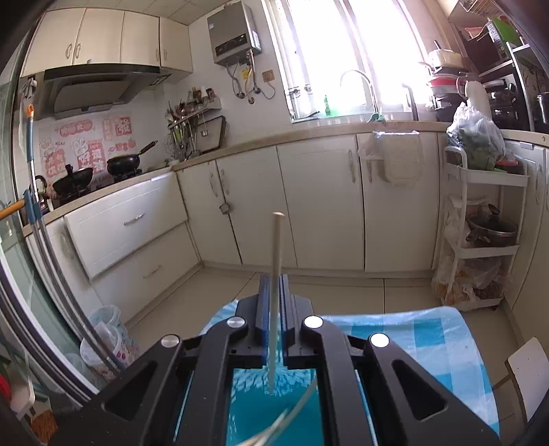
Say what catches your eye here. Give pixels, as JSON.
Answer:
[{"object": "teal holder", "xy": [275, 412]}, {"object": "wooden chopstick", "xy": [276, 274]}]

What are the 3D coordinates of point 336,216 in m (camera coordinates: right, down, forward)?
(0.289, -0.061, 0.948)

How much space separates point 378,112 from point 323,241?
84.0cm

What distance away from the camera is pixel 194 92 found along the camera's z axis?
1.426m

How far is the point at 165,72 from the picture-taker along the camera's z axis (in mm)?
1132

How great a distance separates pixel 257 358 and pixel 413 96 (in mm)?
1429

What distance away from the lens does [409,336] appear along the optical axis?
0.844 feet

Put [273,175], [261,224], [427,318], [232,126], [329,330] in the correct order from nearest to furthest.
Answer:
[329,330]
[427,318]
[273,175]
[261,224]
[232,126]

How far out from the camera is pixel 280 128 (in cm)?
139.9

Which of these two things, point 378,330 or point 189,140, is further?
point 189,140

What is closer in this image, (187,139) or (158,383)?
(158,383)

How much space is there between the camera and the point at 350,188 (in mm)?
866

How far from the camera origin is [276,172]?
982mm

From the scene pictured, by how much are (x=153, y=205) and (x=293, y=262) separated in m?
0.871

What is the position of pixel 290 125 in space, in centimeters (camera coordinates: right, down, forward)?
(11.5, -74.1, 136.7)

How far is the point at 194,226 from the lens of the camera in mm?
1348

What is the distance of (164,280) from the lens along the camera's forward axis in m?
1.175

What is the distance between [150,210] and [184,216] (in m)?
0.280
